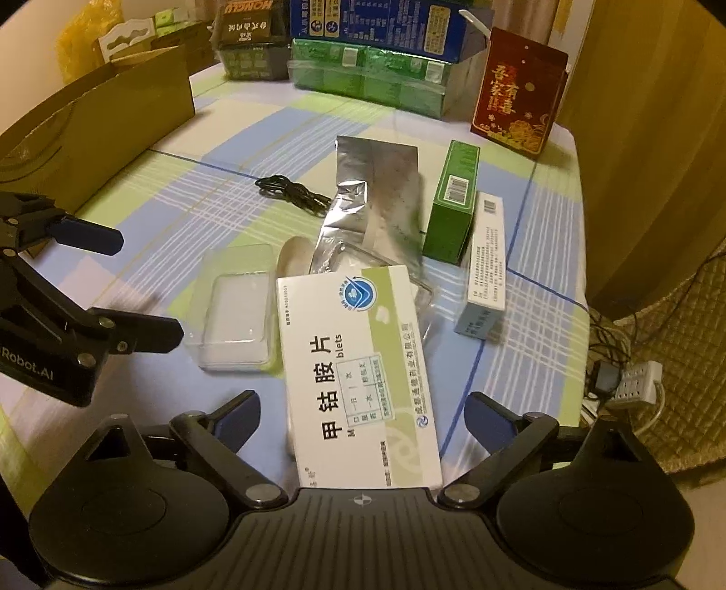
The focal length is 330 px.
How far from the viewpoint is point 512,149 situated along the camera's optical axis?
398 millimetres

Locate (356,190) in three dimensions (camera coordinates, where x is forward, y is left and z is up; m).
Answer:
(0.241, 0.004, 0.092)

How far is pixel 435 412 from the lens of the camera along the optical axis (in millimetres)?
205

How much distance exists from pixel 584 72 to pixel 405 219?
1.716 ft

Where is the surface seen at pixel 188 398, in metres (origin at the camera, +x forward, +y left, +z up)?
(0.198, 0.113, -0.055)

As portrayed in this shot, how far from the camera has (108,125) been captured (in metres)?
0.286

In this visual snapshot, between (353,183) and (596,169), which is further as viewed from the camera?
(596,169)

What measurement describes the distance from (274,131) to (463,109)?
1.019 feet

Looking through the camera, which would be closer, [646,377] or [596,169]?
[646,377]

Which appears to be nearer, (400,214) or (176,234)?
(400,214)

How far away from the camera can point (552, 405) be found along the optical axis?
0.209 metres

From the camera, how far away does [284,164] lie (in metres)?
0.348

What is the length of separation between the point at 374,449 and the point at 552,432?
10.0 cm

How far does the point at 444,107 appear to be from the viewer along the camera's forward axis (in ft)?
1.378

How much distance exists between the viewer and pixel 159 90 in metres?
0.335

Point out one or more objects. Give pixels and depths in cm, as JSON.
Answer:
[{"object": "power strip", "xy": [635, 383], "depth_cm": 45.0}, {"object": "large white medicine box", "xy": [358, 377], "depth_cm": 16.7}, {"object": "narrow white box", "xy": [488, 263], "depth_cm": 22.7}, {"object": "brown cardboard box", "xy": [99, 122], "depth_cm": 27.1}]

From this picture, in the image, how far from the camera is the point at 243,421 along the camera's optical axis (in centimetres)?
11.1

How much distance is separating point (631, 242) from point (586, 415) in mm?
419
